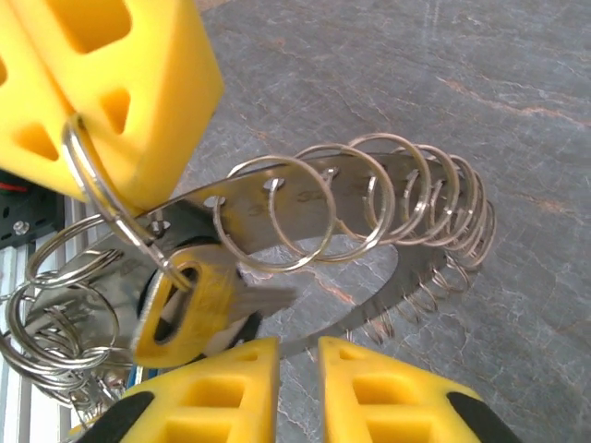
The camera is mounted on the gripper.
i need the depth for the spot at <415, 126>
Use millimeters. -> 355
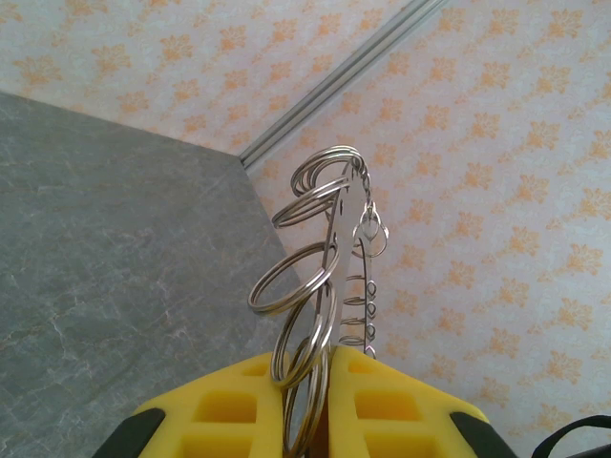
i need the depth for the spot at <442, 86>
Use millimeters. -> 733
